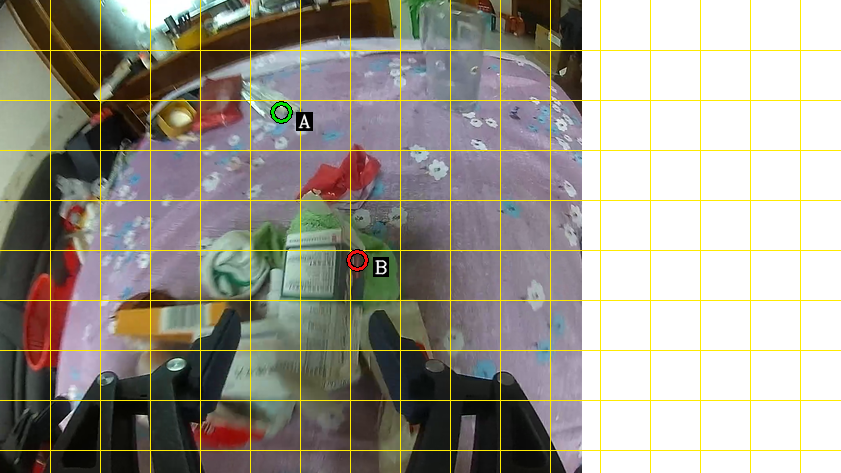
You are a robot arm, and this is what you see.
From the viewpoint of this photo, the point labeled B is 13 centimetres away.
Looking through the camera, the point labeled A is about 36 centimetres away.
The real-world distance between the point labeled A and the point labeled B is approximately 31 centimetres.
